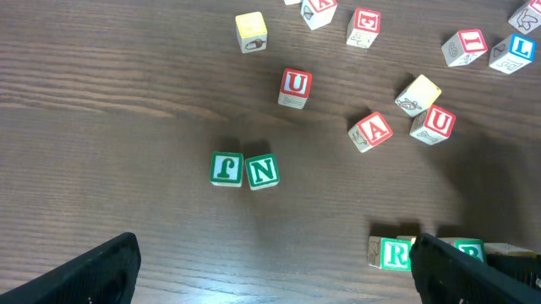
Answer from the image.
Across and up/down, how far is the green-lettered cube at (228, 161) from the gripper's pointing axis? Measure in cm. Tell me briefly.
Move 4.2 cm left and 5.4 cm down.
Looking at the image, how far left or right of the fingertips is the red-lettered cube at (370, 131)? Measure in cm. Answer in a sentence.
The left/right displacement of the red-lettered cube at (370, 131) relative to the tool tip is 10.3 cm right.
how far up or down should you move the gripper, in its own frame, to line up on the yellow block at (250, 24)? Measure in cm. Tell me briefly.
You'd move 6.6 cm up.
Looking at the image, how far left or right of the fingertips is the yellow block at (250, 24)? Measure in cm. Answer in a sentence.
The left/right displacement of the yellow block at (250, 24) relative to the tool tip is 2.4 cm left.
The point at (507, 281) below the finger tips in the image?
Yes.
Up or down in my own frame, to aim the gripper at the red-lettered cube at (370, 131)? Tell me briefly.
The gripper should go down.
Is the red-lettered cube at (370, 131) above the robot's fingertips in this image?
Yes.
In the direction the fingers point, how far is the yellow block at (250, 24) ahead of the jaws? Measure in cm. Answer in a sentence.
The approach-axis offset between the TCP and the yellow block at (250, 24) is 26.6 cm.
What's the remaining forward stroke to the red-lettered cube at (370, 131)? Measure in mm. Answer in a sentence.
Counting only the direction the gripper points, the red-lettered cube at (370, 131) is ahead of the jaw tips by 197 mm.
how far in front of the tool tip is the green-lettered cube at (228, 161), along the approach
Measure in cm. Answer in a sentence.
The forward offset of the green-lettered cube at (228, 161) from the gripper's fingertips along the approach axis is 16.6 cm.
